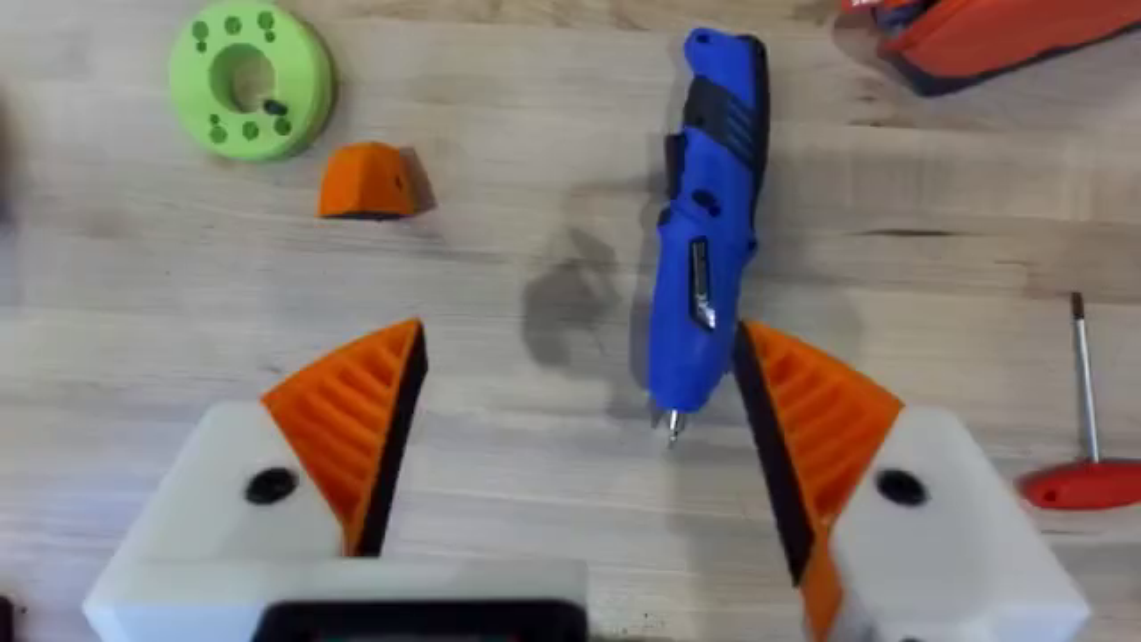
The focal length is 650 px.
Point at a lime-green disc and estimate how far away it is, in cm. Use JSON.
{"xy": [239, 29], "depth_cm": 36.5}
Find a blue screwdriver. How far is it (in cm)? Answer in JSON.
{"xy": [719, 145], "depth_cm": 33.6}
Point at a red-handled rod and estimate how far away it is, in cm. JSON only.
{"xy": [1091, 484], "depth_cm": 37.1}
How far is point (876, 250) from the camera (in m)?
0.375
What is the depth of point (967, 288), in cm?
37.5
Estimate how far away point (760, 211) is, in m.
0.376
